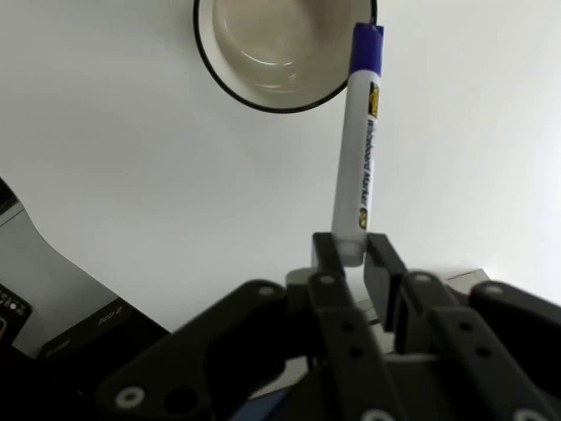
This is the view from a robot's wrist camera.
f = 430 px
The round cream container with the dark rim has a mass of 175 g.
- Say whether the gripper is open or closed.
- The gripper is closed around the object it is holding.
- What's the depth of the marker near (357, 152) in this frame, in cm?
- In this image, the depth of the marker near (357, 152) is roughly 17.5 cm.
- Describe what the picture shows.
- A black robotic gripper holds a white whiteboard marker with a blue end over a white surface, next to a round cream container with a dark rim.
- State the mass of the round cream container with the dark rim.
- 175 g
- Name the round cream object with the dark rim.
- A bowl or cup
